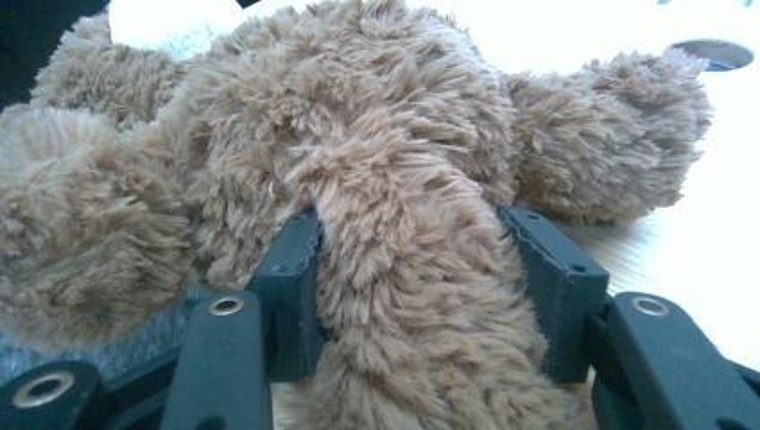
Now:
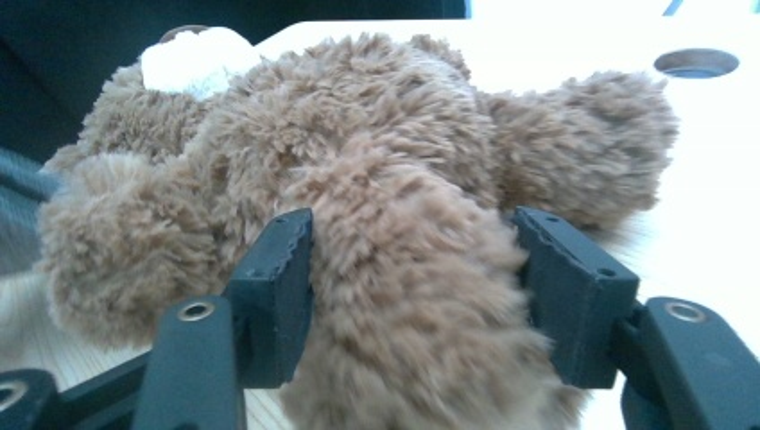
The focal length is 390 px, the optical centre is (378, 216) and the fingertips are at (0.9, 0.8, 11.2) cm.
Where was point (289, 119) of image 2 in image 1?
[287, 85]
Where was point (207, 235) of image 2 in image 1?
[180, 217]
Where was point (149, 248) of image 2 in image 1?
[107, 229]
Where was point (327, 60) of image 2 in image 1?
[332, 19]
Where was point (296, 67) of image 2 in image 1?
[295, 25]
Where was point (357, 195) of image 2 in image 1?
[375, 188]
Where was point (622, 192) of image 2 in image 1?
[648, 187]
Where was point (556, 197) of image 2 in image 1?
[577, 191]
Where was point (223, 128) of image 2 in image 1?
[205, 90]
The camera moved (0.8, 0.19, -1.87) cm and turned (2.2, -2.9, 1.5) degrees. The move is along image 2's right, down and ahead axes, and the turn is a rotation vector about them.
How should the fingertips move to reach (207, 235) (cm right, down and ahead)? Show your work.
Same point in image 1: (180, 217)
Lens distortion: small
Corrected for the turn = (180, 217) rotated by (-2.2, 2.9, -1.5) degrees = (204, 237)
Parallax in x = 204 - 207 = -3 px, too small to triangulate
Depth: about 13.2 cm
Right of the camera = (x - centre x) * depth / focal length = (207 - 378) * 13.2 / 390 = -5.8 cm
Down from the camera = (y - centre y) * depth / focal length = (235 - 216) * 13.2 / 390 = 0.6 cm
From the fingertips = (right, down, depth) - fingertips = (-5.8, 0.6, 13.2) - (0.9, 0.8, 11.2) = (-6.7, -0.2, 2.0) cm
Between the fingers? no
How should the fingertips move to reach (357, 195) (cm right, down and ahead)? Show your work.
Same point in image 1: (375, 188)
Lens distortion: small
Corrected for the turn = (375, 188) rotated by (-2.2, 2.9, -1.5) degrees = (394, 203)
Parallax in x = 394 - 357 = 37 px
Pixels from centre = 394 - 378 = 16 px
Depth = (focal length * move right - pixels from centre * move ahead) / parallax = (390 * 0.8 - 16 * (-1.87)) / 37 = (312 - (-29.92)) / 37 = 341.92 / 37 = 9.2 cm
Right of the camera = (x - centre x) * depth / focal length = (357 - 378) * 9.2 / 390 = -0.5 cm
Down from the camera = (y - centre y) * depth / focal length = (195 - 216) * 9.2 / 390 = -0.5 cm
From the fingertips = (right, down, depth) - fingertips = (-0.5, -0.5, 9.2) - (0.9, 0.8, 11.2) = (-1.4, -1.3, -2.0) cm
Between the fingers? no
